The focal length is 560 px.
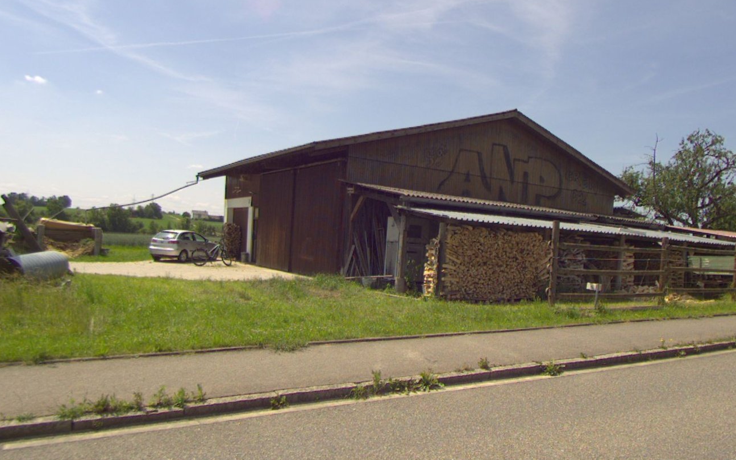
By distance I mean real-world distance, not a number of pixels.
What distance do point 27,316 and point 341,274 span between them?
1057 cm

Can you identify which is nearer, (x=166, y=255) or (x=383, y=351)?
(x=383, y=351)

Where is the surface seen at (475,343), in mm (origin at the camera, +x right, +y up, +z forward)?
(1499, -1519, 7739)

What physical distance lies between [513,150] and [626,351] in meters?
16.9

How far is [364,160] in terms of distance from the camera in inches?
790

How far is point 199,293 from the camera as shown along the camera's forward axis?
38.5ft

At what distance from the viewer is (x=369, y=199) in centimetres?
2026

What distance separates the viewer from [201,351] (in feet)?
21.7

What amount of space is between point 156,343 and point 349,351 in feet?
7.48

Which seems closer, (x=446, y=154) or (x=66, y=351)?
(x=66, y=351)

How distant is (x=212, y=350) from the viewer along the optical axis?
6.49 m

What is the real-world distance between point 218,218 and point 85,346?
78.1 ft

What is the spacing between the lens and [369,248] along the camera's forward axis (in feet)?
65.2

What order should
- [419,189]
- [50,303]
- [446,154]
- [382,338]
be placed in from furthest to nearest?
[446,154], [419,189], [50,303], [382,338]

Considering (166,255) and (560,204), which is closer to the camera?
(560,204)

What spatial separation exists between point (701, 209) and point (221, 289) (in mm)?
33777

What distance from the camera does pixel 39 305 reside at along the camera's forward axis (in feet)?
26.7

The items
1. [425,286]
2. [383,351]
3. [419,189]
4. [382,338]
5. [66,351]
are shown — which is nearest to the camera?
[66,351]

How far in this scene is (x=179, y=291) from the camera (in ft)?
39.8

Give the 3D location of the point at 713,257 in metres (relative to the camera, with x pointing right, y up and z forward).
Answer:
(11.12, -0.87, 17.89)

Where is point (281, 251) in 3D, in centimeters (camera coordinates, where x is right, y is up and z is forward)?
(-362, -86, 2340)

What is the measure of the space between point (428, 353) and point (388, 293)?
7.14 meters

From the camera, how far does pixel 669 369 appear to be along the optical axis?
23.8 feet
